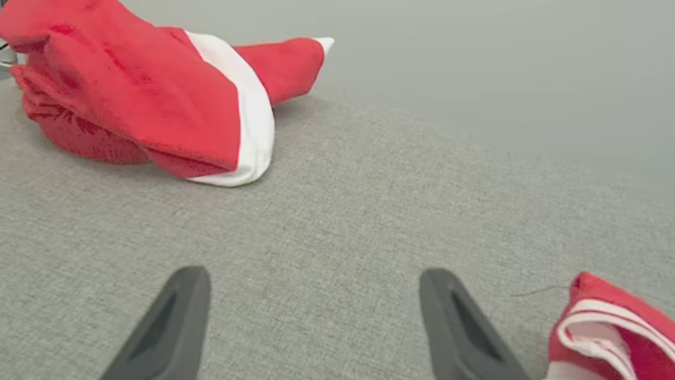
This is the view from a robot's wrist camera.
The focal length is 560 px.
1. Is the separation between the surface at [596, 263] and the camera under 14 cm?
No
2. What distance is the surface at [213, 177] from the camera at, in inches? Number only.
11.4
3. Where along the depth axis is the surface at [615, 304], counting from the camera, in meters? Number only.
0.180
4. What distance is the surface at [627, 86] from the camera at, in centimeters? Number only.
64.7
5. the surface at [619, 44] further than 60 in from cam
No
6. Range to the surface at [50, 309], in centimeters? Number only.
21.0
